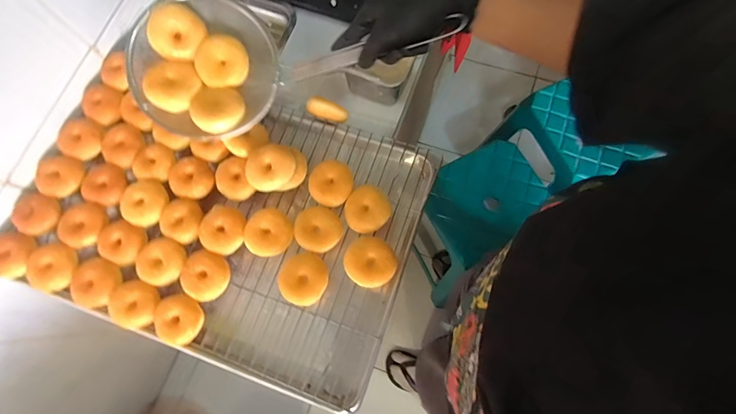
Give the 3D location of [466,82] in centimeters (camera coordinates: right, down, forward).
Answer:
(34.6, -43.7, 133.4)

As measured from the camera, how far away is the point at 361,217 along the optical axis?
556 millimetres

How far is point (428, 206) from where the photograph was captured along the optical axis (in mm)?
882

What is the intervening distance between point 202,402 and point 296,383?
2.882ft

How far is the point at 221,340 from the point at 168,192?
24.3 cm

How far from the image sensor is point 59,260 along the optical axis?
56.3cm

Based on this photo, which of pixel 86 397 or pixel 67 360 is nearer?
pixel 67 360

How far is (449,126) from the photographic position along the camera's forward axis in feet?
4.713

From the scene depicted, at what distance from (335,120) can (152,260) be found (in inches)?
13.71

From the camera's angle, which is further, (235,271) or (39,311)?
(39,311)

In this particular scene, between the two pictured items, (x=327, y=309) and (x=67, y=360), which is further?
(x=67, y=360)

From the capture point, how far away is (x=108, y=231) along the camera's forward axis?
569mm

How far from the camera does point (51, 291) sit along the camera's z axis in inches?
22.22

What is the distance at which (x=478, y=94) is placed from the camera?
1351 mm

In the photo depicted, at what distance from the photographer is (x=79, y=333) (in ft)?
2.724

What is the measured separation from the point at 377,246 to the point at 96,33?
1.910ft

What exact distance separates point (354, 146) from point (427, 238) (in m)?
0.762

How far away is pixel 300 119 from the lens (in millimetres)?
639

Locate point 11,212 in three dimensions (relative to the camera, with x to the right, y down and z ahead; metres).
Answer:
(-0.547, 0.009, 0.582)

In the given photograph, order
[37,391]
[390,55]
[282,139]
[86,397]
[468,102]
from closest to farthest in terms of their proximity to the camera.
[390,55] < [282,139] < [37,391] < [86,397] < [468,102]

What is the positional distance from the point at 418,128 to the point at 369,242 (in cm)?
97.6

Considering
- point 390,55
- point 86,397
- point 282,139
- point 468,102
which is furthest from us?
point 468,102

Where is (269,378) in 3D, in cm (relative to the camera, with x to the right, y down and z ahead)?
(-13.8, 24.0, 53.2)
